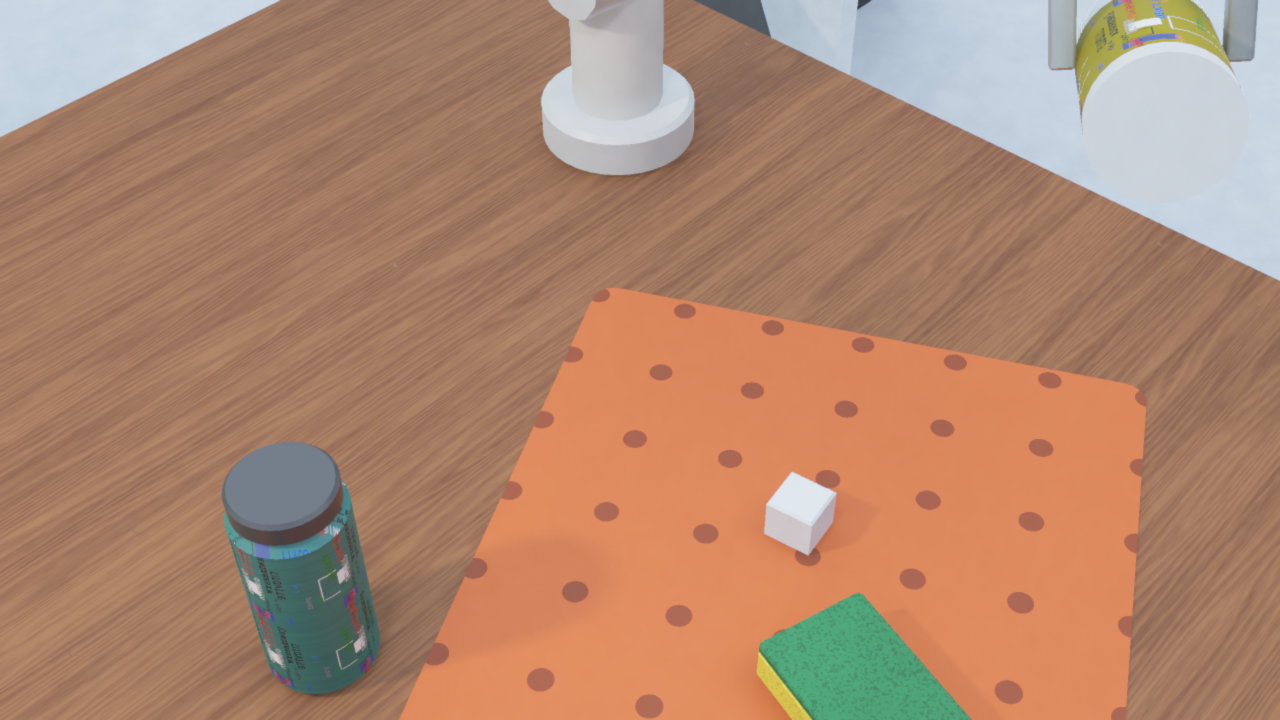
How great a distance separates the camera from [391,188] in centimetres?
109.6

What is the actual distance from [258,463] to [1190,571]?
0.51 m

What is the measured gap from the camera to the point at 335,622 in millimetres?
751

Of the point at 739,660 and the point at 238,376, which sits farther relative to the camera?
the point at 238,376

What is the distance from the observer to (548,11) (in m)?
1.27

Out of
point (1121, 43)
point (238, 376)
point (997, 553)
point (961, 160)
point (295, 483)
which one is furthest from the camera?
point (961, 160)

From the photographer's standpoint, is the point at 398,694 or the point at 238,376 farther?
the point at 238,376

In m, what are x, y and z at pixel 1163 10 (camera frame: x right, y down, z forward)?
(0.235, -0.157, 0.676)

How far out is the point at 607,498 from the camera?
88.4 cm

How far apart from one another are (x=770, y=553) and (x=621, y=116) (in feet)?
1.25

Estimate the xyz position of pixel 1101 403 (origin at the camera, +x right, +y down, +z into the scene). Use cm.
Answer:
(28.7, 2.7, 93.7)

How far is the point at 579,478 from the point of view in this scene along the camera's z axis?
89.6 centimetres

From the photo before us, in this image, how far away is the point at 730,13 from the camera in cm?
210.8

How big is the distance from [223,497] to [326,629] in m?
0.09

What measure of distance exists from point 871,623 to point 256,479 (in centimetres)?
32.2

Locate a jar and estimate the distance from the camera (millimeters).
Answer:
(301, 566), 712 millimeters

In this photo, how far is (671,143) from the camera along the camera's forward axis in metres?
1.10

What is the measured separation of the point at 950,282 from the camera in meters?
1.02
